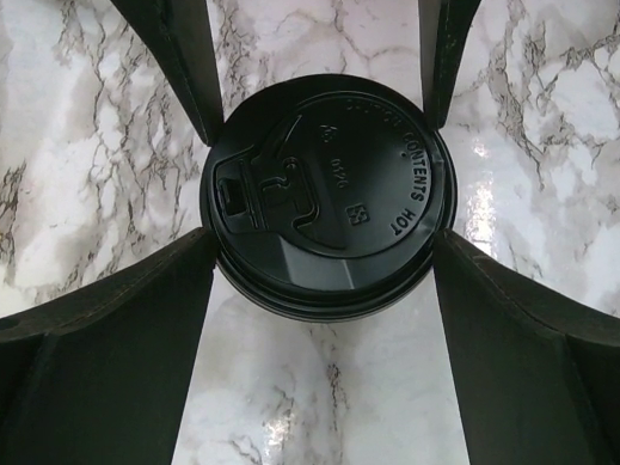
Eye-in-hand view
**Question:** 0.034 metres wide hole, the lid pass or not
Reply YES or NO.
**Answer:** NO

